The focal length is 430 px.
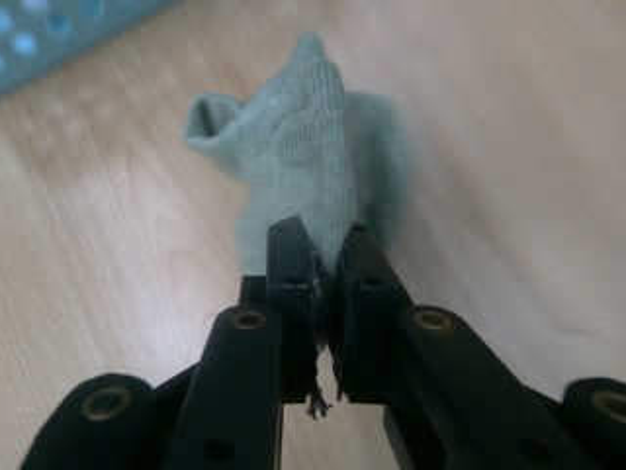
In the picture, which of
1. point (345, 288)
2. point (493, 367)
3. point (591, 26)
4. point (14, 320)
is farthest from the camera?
point (591, 26)

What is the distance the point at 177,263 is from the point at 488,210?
0.13 meters

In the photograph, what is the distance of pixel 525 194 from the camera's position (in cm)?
18.0

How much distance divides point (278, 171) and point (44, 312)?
0.379 ft

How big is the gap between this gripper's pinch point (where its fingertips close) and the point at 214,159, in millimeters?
70

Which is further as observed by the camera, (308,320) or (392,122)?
(392,122)

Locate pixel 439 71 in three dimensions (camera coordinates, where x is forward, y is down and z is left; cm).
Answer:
(18.4, -6.9, -5.3)

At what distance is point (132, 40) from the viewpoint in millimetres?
180

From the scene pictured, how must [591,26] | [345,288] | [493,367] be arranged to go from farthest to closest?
[591,26]
[345,288]
[493,367]

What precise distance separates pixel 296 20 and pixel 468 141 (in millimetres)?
90

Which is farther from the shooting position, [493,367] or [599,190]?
[599,190]

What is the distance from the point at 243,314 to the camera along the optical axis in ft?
0.24

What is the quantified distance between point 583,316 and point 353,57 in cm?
13.9

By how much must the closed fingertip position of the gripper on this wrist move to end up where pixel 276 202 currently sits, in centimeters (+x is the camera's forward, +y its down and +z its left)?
(2.8, -1.7, 1.0)

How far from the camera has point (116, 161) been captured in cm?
17.4

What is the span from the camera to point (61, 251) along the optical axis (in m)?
0.17

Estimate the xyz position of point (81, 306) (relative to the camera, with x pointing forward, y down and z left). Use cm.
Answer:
(16.6, 2.9, 9.5)

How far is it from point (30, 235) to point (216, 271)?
3.18 inches

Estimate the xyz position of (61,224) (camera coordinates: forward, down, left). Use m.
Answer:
(0.169, -0.005, 0.106)

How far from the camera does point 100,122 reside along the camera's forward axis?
175 millimetres

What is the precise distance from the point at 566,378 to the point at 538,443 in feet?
0.47

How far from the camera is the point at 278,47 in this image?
182 millimetres

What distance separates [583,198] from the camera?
0.18 meters

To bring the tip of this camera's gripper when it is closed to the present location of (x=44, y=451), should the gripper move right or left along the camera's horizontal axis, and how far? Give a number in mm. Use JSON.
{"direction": "left", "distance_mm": 30}

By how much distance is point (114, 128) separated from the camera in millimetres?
175

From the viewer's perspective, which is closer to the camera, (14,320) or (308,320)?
(308,320)

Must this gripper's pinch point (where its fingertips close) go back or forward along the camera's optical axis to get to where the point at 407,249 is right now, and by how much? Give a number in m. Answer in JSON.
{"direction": "forward", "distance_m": 0.062}
